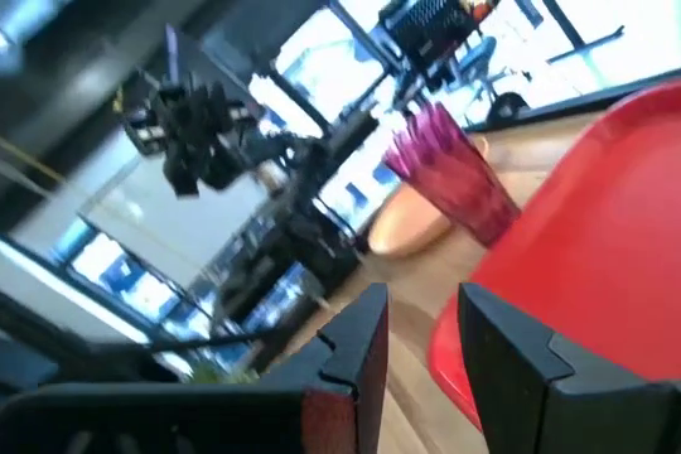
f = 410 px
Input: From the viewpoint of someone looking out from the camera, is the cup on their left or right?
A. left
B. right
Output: B
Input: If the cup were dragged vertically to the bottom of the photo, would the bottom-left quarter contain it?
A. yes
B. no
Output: B
